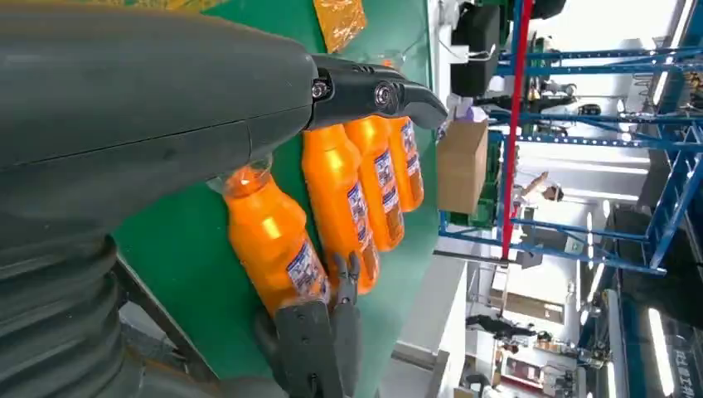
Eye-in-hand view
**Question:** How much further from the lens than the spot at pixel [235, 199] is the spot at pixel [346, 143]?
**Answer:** About 0.114 meters.

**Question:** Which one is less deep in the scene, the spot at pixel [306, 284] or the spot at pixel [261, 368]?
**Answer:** The spot at pixel [306, 284].

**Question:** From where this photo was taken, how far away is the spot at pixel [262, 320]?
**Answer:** About 0.397 meters.

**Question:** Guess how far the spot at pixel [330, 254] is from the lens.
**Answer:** About 0.498 meters.

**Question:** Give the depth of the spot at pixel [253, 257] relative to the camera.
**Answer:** About 0.339 meters.

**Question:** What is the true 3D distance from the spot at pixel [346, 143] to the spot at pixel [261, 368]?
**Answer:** About 0.296 meters.

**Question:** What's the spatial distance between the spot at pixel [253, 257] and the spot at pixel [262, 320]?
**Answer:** About 0.099 meters.

